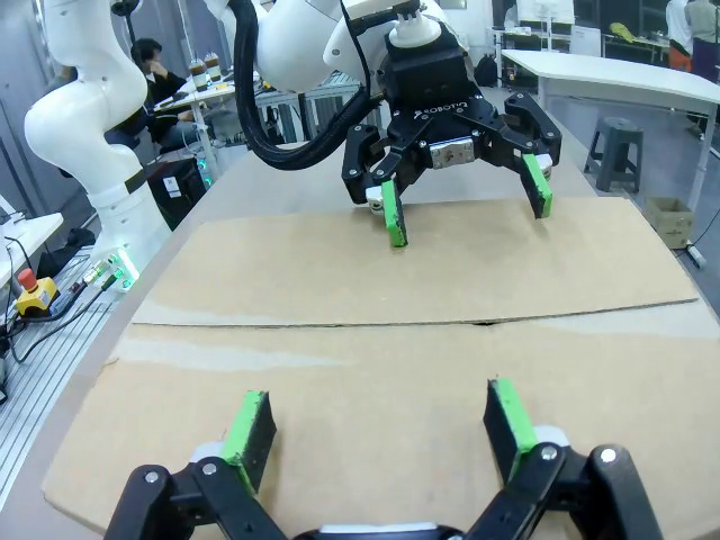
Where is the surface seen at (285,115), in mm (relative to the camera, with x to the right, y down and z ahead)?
(-508, -1030, 2408)

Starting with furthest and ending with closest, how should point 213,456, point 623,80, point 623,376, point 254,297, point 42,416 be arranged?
point 623,80 > point 42,416 > point 254,297 > point 623,376 > point 213,456

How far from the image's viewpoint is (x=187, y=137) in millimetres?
2378

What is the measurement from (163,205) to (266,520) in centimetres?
219.6

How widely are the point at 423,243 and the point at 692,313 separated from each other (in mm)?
175

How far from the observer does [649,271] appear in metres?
0.210

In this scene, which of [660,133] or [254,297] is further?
[660,133]

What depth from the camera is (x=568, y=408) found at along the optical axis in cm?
14.1

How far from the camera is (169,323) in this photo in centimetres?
23.3

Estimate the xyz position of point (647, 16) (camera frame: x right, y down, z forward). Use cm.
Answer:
(365.2, -339.9, 357.2)

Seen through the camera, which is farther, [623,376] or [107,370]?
[107,370]

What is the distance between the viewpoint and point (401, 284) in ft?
0.762

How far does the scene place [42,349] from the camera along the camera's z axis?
0.576 m

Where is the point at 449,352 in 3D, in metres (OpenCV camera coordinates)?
(0.040, 0.035, 0.189)

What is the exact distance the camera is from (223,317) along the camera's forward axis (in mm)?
231

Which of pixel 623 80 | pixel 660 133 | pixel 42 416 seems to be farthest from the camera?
pixel 660 133

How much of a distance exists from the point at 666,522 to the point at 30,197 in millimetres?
3785

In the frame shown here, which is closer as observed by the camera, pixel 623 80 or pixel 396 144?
pixel 396 144

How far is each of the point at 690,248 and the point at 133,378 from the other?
2106 millimetres

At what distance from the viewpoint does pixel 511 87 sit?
3.991m

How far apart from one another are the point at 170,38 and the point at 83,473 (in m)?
5.157

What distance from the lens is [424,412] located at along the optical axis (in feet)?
0.539

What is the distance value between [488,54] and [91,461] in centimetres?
505.0
